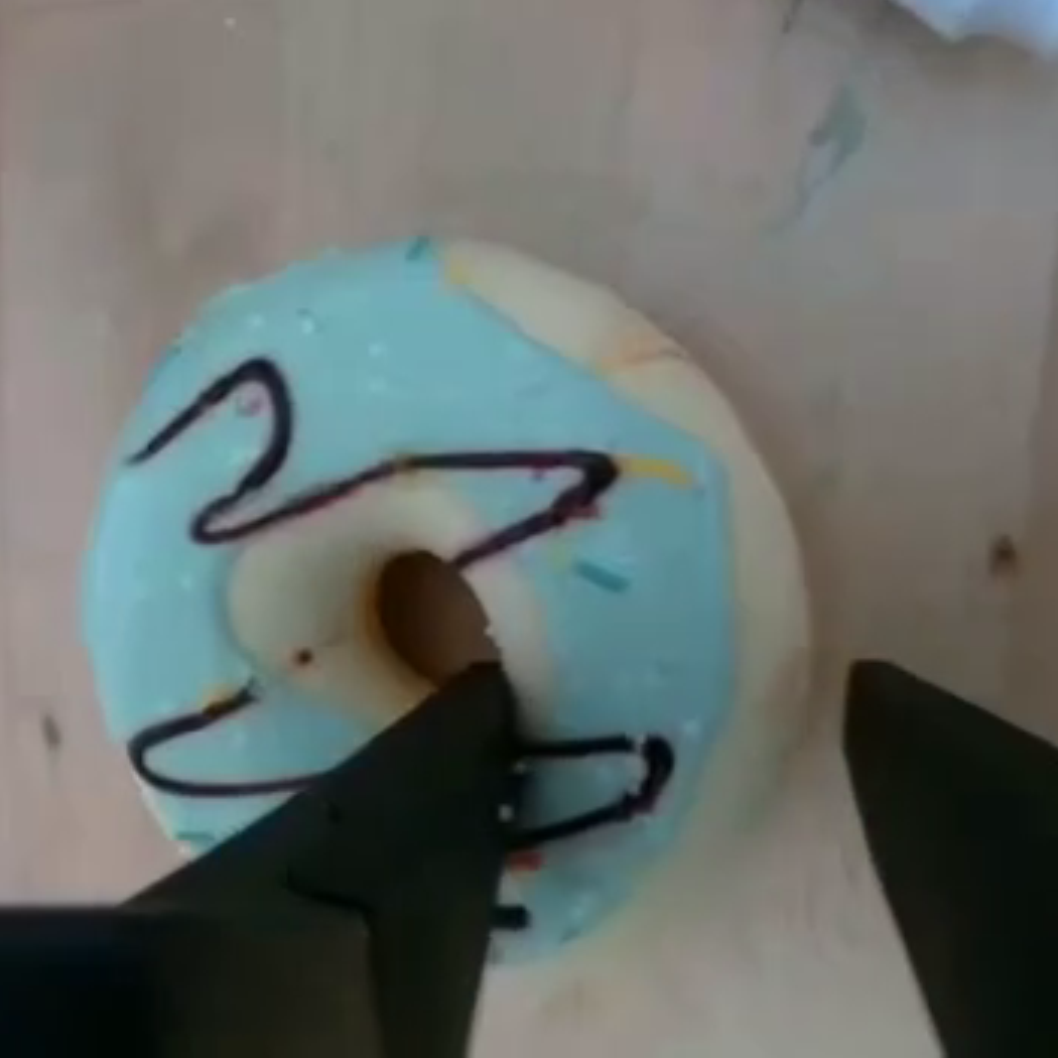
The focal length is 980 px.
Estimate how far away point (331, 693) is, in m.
0.10
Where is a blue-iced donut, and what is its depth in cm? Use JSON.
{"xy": [418, 397], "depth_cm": 9.3}
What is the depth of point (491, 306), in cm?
9.3
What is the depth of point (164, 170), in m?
0.13
